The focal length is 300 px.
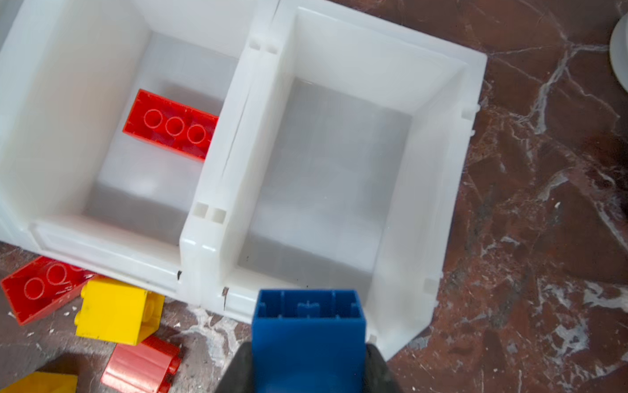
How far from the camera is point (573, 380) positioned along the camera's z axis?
236 millimetres

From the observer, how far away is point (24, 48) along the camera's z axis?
0.501ft

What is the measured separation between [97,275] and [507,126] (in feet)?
1.068

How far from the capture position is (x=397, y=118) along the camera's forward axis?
242mm

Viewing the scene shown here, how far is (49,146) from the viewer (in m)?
0.173

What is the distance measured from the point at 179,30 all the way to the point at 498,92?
0.261 meters

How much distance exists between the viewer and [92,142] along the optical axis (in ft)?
0.678

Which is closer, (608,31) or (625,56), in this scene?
(625,56)

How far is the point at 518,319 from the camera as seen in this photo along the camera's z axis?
0.237m

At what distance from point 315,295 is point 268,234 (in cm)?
13.8

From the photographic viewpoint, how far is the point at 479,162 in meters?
0.246

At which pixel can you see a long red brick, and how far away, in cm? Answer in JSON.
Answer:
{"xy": [171, 128], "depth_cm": 21.0}

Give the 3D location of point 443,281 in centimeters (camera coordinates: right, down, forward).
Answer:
(10.0, 6.0, 23.6)

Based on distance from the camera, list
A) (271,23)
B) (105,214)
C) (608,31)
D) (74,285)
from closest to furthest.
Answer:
(271,23) < (74,285) < (105,214) < (608,31)

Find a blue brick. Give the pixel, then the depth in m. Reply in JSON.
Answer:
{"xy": [308, 332], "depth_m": 0.082}

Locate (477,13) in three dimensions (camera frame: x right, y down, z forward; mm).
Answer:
(142, -149, 258)

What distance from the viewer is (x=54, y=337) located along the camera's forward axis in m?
0.214

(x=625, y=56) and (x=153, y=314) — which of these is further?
(x=625, y=56)
